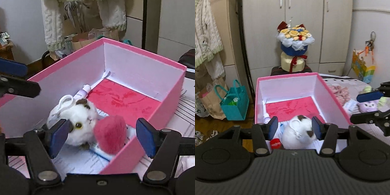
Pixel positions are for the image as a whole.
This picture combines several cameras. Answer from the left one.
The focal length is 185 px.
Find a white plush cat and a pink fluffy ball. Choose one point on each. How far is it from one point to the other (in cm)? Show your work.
White plush cat: at (79, 120), depth ≈ 26.8 cm
Pink fluffy ball: at (110, 133), depth ≈ 26.9 cm
Gap across the image ≈ 5.0 cm
Depth gap = 26.9 − 26.8 = 0.1 cm
Total distance = √(gap across the image² + depth gap²) = √(5.0² + 0.1²) = 5.0 cm
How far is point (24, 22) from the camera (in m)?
1.447
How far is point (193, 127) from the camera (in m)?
0.341
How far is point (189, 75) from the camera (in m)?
0.496
